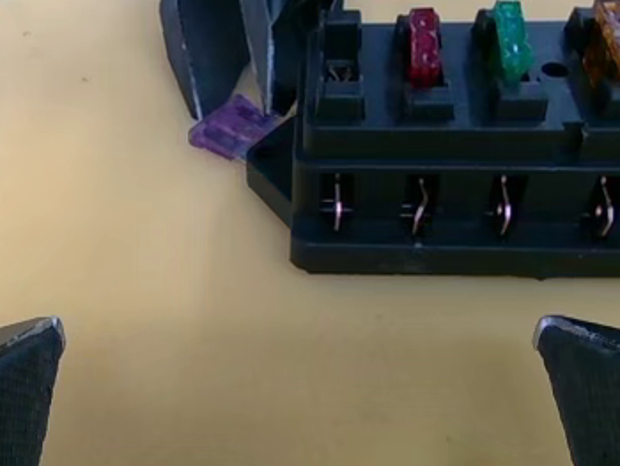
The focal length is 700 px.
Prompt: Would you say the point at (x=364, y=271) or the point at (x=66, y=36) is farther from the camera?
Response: The point at (x=66, y=36) is further away.

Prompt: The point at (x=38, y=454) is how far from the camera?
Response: Depth: 0.086 m.

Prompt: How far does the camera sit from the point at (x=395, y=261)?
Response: About 0.134 m from the camera.

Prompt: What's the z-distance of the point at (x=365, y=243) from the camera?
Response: That's 0.132 m.

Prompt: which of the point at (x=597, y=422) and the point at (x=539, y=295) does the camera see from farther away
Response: The point at (x=539, y=295) is the more distant one.

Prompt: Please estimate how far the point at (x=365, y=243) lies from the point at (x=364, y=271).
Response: Approximately 0.008 m.

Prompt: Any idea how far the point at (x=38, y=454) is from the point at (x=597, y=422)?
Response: Around 0.071 m, point to point.

